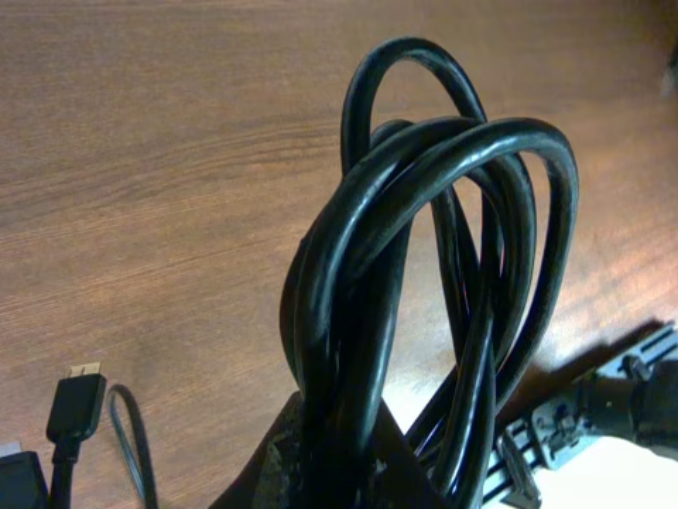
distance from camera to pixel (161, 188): 39.8 cm
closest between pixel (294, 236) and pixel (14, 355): pixel (14, 355)
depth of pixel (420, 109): 52.6 cm
